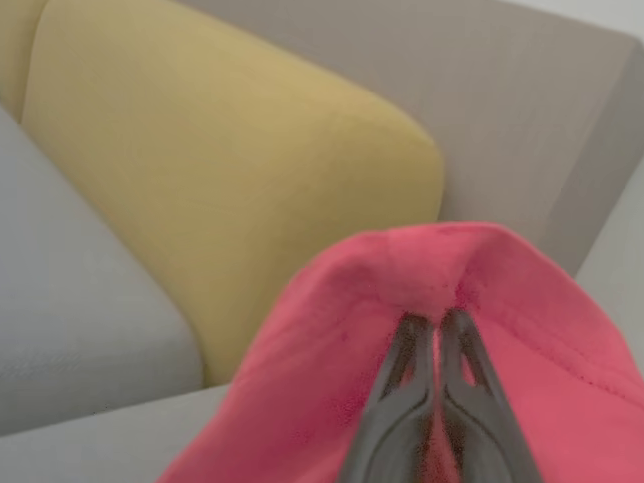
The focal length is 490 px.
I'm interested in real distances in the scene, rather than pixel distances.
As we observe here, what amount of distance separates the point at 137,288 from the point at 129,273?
3.6 centimetres

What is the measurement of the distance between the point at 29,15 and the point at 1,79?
0.711 ft

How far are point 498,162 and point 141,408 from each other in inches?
22.85

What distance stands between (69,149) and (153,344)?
0.676 m

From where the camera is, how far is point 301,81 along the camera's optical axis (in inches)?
26.77

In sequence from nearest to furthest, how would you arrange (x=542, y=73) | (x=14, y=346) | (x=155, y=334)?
(x=14, y=346), (x=155, y=334), (x=542, y=73)

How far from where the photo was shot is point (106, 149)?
98.0 centimetres

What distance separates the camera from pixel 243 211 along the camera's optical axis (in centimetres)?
65.4

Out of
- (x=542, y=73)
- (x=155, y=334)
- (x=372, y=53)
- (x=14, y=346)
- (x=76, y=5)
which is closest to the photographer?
(x=14, y=346)

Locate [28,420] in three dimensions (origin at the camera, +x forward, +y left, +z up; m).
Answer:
(0.507, 0.273, -0.170)

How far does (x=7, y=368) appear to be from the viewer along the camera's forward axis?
19.62 inches

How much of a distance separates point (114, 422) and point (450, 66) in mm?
705

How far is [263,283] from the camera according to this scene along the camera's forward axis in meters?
0.647

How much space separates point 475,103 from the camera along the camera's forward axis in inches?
30.59

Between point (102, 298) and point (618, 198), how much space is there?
2.738ft

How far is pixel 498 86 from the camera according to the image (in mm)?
746

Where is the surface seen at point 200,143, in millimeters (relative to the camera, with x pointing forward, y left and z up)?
(743, 163, 135)

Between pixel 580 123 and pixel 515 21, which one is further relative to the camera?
pixel 515 21

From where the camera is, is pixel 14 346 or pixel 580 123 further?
pixel 580 123

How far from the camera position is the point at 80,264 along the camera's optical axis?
0.663 meters

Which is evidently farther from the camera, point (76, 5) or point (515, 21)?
point (76, 5)

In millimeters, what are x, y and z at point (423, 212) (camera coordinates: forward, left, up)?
(720, -150, 44)

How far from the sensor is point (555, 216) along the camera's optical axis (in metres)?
0.681
